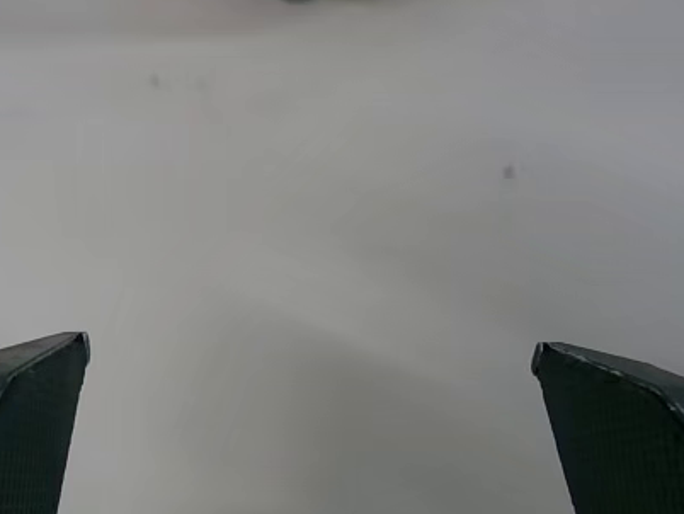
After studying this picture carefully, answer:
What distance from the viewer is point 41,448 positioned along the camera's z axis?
0.076 metres

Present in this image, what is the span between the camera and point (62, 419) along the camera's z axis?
3.33 inches

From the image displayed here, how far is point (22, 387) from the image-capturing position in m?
0.071

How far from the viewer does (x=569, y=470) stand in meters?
0.094

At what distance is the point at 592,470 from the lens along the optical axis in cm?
8.8

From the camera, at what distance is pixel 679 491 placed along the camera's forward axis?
71mm

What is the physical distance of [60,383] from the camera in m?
0.085

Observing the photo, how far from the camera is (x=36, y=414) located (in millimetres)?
75
